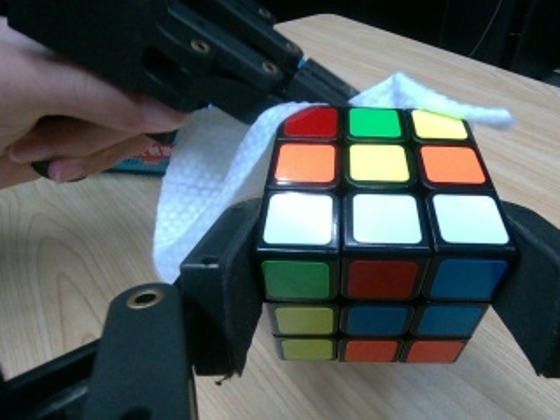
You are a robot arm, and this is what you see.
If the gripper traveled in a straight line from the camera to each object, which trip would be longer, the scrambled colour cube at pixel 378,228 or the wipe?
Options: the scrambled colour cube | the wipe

the wipe

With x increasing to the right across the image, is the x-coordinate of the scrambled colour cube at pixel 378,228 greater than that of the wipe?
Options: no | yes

yes

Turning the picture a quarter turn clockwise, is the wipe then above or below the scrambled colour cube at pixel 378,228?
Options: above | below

above

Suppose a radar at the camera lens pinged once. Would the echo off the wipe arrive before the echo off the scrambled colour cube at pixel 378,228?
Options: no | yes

no

